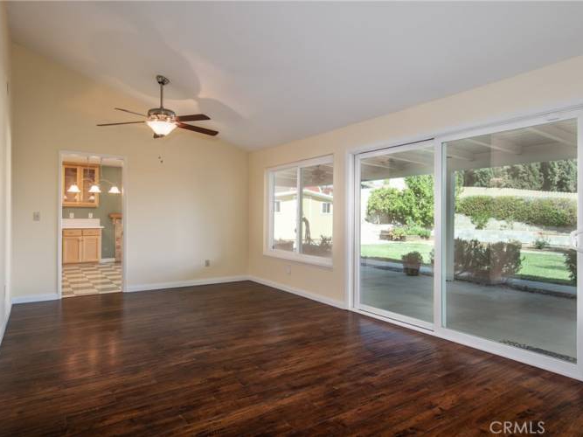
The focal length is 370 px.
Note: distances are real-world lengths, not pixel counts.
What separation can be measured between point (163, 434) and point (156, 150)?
17.0 ft

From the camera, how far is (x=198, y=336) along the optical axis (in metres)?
3.89

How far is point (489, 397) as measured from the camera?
248cm

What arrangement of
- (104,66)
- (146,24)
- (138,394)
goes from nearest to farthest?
(138,394), (146,24), (104,66)

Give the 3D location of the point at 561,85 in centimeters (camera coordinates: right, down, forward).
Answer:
(217, -107, 286)

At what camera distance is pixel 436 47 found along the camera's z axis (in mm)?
3076

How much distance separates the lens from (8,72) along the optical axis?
15.0ft

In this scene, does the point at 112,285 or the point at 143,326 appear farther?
the point at 112,285

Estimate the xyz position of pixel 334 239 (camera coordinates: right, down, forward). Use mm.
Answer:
(621, 296, 5246)

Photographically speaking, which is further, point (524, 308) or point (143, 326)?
point (143, 326)

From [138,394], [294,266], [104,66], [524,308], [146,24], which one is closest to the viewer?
[138,394]

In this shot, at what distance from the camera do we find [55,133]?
222 inches

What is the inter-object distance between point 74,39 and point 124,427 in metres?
4.53

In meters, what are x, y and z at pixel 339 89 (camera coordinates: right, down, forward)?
(0.55, -1.46, 4.12)

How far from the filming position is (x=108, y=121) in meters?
6.03

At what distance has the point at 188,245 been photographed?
6740mm

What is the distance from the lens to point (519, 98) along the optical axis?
3.12m

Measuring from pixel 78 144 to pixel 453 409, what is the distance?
6.03 m

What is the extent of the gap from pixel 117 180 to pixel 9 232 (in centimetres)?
521

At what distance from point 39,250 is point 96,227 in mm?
4069

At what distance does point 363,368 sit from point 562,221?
2.03 meters

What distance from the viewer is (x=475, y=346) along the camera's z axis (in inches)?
136
